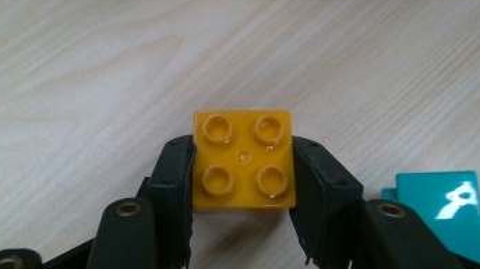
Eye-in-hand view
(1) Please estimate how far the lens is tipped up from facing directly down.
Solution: 20 degrees.
